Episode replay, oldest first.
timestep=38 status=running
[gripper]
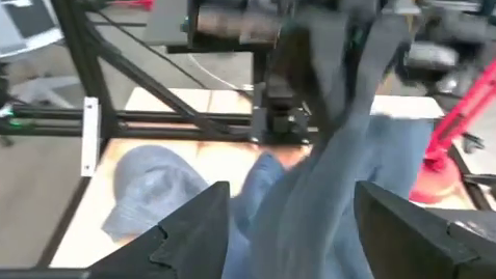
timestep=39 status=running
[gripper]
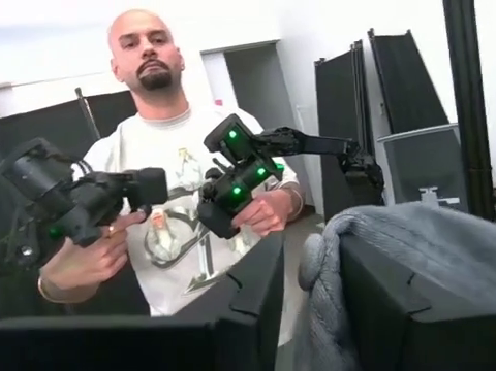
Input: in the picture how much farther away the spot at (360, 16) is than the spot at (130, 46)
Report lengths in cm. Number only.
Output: 196.3
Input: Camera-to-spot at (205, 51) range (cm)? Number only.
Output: 313.6
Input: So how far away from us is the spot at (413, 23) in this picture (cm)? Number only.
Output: 249.9
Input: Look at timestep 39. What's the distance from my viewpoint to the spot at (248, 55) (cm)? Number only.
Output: 346.4
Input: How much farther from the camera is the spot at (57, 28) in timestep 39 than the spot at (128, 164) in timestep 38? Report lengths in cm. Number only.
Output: 203.2
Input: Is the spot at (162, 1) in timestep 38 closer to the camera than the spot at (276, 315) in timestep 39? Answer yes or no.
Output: no
